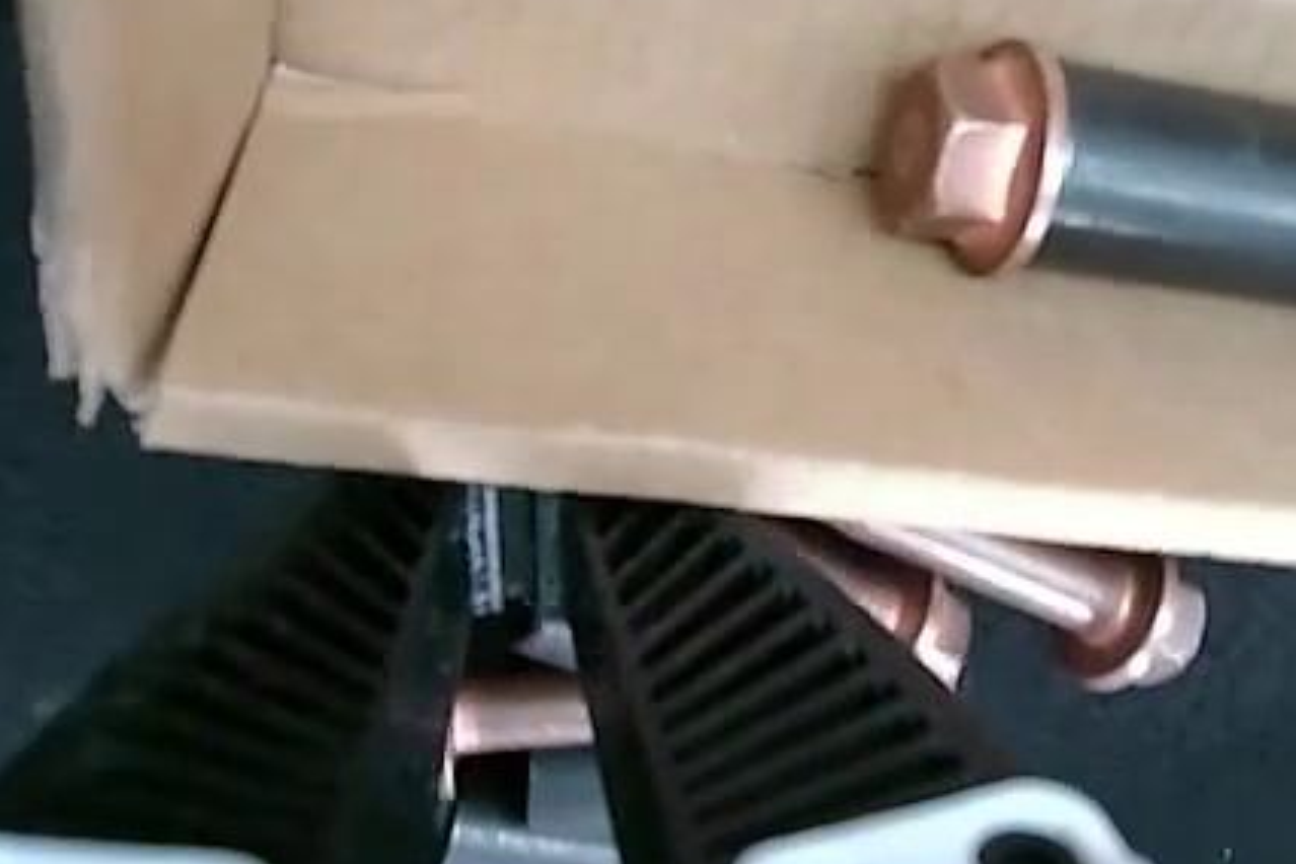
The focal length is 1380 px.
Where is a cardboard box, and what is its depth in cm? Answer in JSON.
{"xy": [616, 327], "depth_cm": 11.8}
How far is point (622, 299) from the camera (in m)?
0.12
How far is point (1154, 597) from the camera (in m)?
0.16
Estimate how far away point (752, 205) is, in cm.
13.4
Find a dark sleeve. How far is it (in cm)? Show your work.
Position in the image: (1197, 190)
Edge pixels: (1224, 295), (1253, 99)
Size in pixels = sqrt((1253 - 1224)^2 + (295 - 99)^2) = 198 px
Real size: about 1.8 cm
Distance = focal length * real size / size in pixels = 1380 * 1.8 / 198 = 12.5 cm
